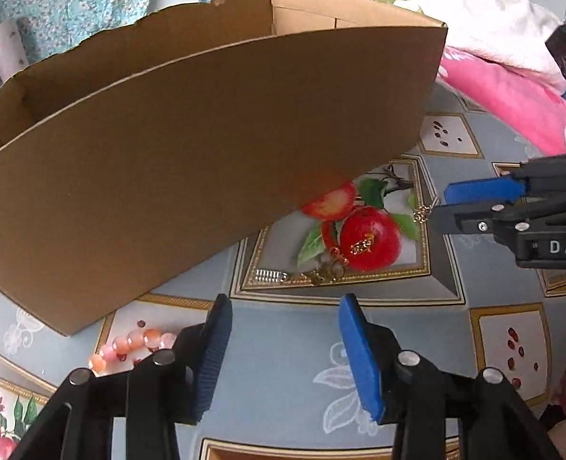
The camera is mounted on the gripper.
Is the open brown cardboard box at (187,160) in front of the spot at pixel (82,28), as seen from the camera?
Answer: Yep.
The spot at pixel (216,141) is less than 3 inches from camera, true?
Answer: Nope.
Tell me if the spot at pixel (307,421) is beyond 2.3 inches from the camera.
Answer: Yep.
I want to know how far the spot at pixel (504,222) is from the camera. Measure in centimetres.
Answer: ~11.2 centimetres.
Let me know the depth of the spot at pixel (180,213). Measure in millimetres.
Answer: ~136 millimetres.
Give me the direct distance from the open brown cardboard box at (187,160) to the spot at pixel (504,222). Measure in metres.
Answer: ~0.150 metres.
